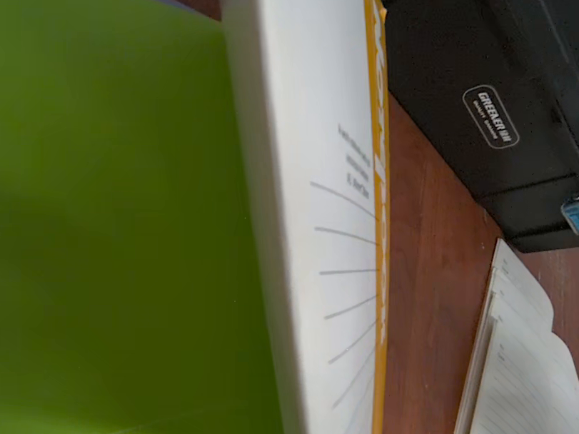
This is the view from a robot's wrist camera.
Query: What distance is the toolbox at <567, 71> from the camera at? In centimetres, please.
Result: around 28.4 cm
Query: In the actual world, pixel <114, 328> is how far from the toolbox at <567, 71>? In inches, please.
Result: around 10.9 in
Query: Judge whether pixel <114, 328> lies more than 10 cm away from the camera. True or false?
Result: true
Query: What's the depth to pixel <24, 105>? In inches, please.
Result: around 6.8 in
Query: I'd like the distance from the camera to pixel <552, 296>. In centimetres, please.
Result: around 52.8 cm
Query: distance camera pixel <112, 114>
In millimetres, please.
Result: around 195 mm
